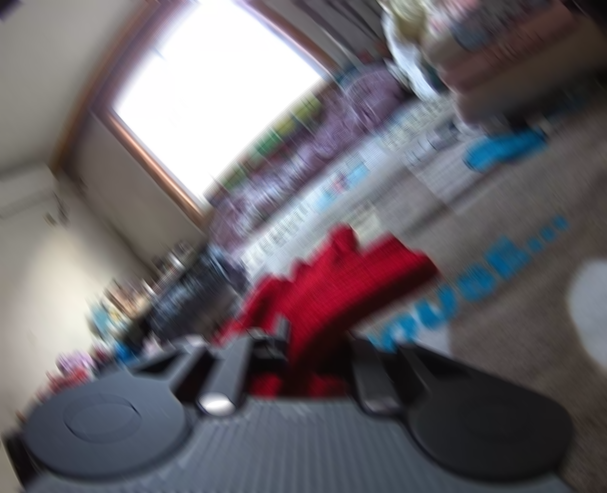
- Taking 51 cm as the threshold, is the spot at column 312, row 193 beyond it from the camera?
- Yes.
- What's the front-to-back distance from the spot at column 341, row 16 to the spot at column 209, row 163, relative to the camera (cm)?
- 70 cm.
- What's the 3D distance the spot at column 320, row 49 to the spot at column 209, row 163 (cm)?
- 118 cm.
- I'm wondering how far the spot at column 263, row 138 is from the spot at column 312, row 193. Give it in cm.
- 87 cm.
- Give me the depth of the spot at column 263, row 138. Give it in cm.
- 180 cm.
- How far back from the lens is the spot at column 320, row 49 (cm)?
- 151 cm.
